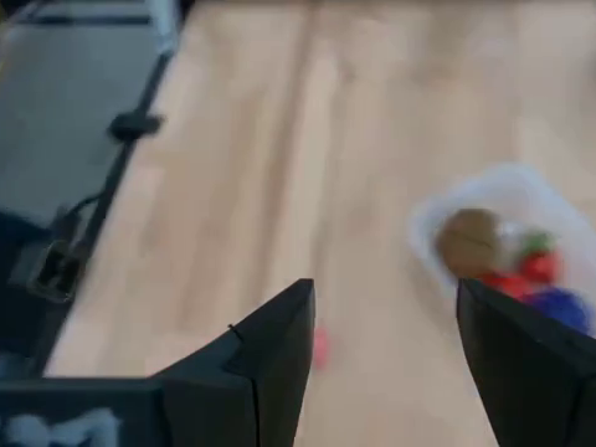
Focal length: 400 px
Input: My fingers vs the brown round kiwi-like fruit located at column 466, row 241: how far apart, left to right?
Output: Right: 0.084 metres.
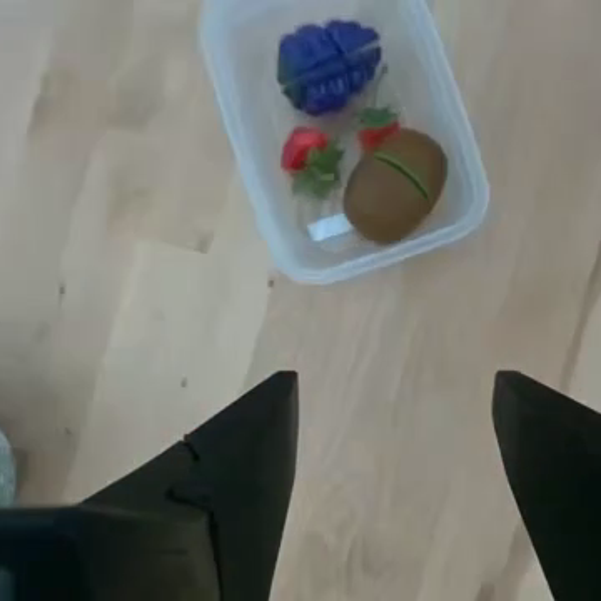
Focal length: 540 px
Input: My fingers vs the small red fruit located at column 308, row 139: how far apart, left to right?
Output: Left: 0.036 metres.
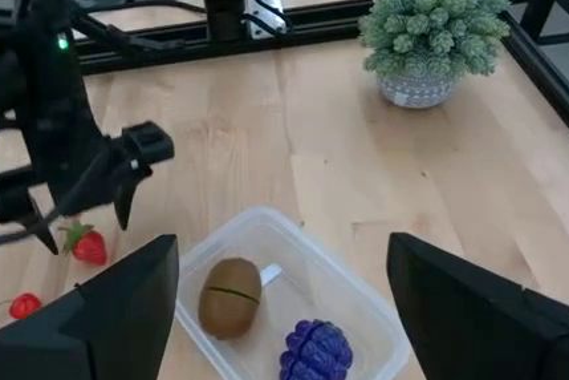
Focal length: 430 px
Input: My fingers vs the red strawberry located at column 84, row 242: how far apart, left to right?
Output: Left: 0.161 metres.
